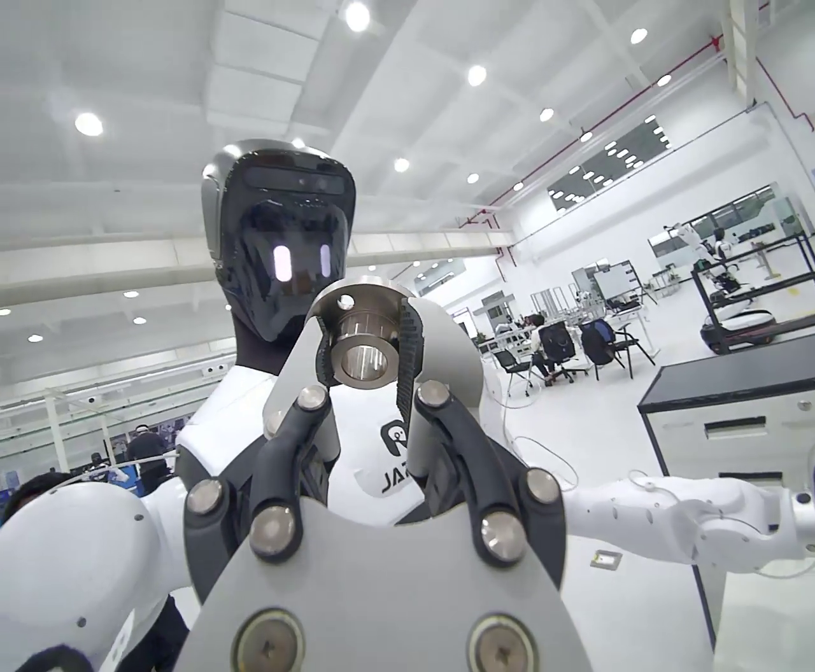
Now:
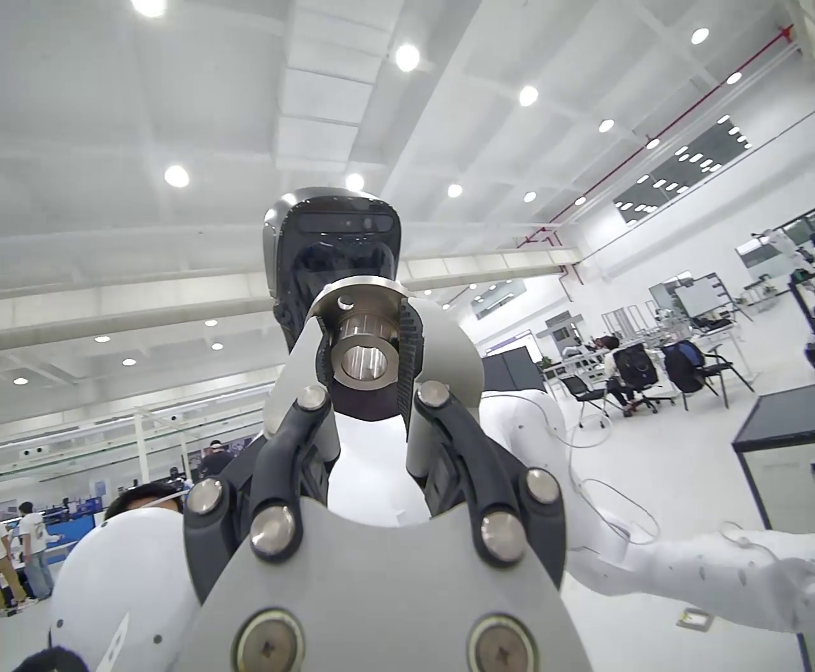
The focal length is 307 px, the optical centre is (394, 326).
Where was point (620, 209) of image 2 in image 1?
[552, 197]
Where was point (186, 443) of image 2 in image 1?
[108, 427]
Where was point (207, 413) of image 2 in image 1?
[131, 394]
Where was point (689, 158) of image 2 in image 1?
[616, 153]
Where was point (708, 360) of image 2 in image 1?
[618, 337]
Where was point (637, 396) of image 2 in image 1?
[556, 368]
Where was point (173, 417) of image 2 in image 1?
[91, 399]
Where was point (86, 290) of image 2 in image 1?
out of view
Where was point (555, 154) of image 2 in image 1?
[499, 137]
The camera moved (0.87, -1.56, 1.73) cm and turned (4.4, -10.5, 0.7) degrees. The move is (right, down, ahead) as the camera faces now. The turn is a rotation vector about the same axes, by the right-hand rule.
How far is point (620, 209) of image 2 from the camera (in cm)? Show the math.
Match in image 1: (552, 197)
Lens distortion: too large to triangulate
Depth by eye ≈ 527.8 cm
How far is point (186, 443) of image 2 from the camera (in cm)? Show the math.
Match in image 1: (108, 427)
Lens distortion: too large to triangulate
Depth by eye ≈ 483.0 cm
